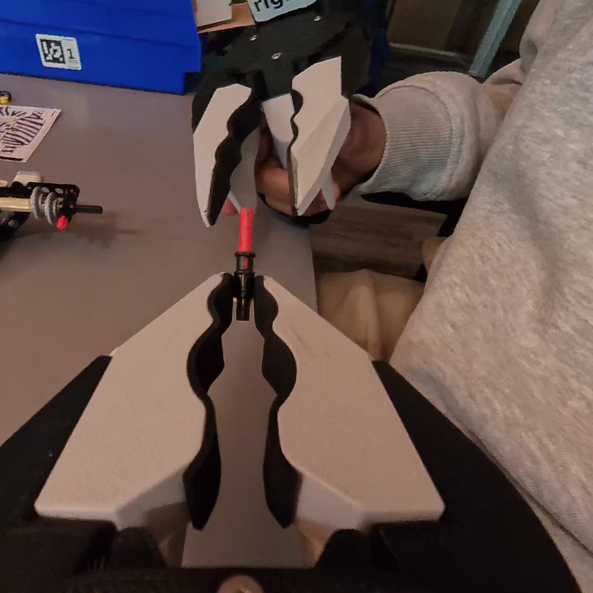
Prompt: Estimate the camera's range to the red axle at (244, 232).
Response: Roughly 14.6 centimeters.

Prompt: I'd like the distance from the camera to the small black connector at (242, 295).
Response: Roughly 14.1 centimeters.

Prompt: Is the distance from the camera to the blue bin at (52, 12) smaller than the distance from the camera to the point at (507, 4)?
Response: Yes.

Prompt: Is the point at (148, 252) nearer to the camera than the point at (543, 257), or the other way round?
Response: The point at (543, 257).

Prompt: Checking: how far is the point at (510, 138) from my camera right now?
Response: Roughly 24.2 centimeters.

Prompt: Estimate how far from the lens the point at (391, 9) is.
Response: Roughly 387.2 centimeters.

